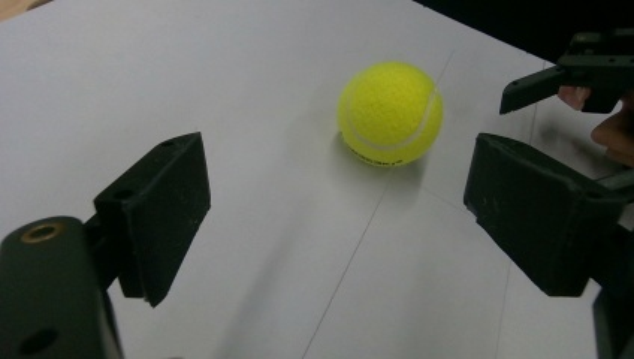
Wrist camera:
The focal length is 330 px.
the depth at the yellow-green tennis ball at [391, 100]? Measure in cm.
18.2 centimetres
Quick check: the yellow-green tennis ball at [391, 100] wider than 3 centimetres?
yes
